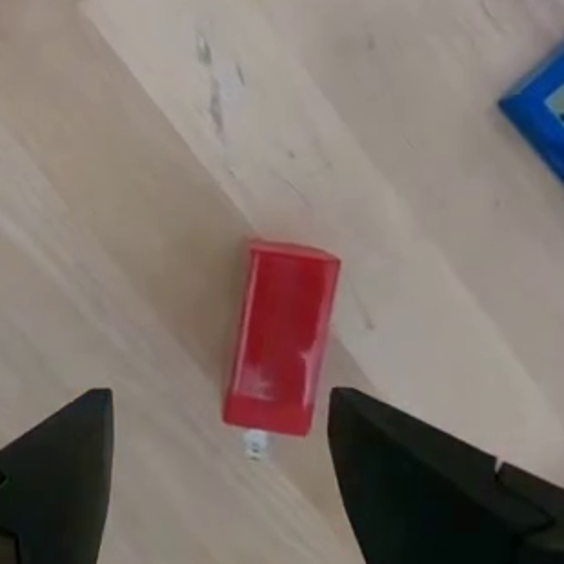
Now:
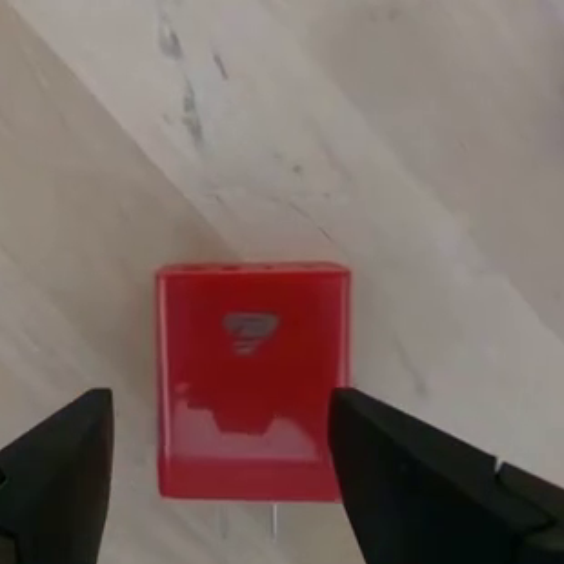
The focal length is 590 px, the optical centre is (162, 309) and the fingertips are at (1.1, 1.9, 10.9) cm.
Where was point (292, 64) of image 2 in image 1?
[293, 76]
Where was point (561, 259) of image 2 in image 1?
[473, 235]
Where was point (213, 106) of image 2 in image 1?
[233, 103]
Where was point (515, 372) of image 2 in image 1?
[437, 317]
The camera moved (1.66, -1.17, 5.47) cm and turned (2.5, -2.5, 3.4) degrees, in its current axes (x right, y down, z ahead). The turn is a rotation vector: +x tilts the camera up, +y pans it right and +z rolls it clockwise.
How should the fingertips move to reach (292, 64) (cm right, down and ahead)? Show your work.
In image 1: (293, 76)
Lens distortion: small
Without the rotation = (293, 76) rotated by (-2.5, 2.5, -3.4) degrees = (305, 95)
Shift in y = 95 - 64 = 31 px
Pixels from centre = 95 - 309 = -214 px
Depth = (focal length * move down - pixels from centre * move ahead) / shift = (590 * (-1.17) - (-214) * 5.47) / 31 = (-690.3 - (-1170.58)) / 31 = 480.28 / 31 = 15.5 cm
Right of the camera = (x - centre x) * depth / focal length = (292 - 162) * 15.5 / 590 = 3.4 cm
Down from the camera = (y - centre y) * depth / focal length = (64 - 309) * 15.5 / 590 = -6.4 cm
From the fingertips = (right, down, depth) - fingertips = (3.4, -6.4, 15.5) - (1.1, 1.9, 10.9) = (2.3, -8.3, 4.6) cm
If I closed now, would that point be between the fingertips? no
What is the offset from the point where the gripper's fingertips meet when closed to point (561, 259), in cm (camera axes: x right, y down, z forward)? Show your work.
In image 1: (473, 235)
Lens distortion: small
Without the rotation = (473, 235) rotated by (-2.5, 2.5, -3.4) degrees = (501, 240)
Shift in x = 501 - 561 = -60 px
Pixels from centre = 501 - 162 = 339 px
Depth = (focal length * move right - pixels from centre * move ahead) / shift = (590 * 1.66 - 339 * 5.47) / (-60) = (979.4 - 1854.33) / (-60) = -874.93 / (-60) = 14.6 cm
Right of the camera = (x - centre x) * depth / focal length = (561 - 162) * 14.6 / 590 = 9.9 cm
Down from the camera = (y - centre y) * depth / focal length = (259 - 309) * 14.6 / 590 = -1.2 cm
From the fingertips = (right, down, depth) - fingertips = (9.9, -1.2, 14.6) - (1.1, 1.9, 10.9) = (8.8, -3.1, 3.7) cm
If I closed now, would that point be between the fingertips? no
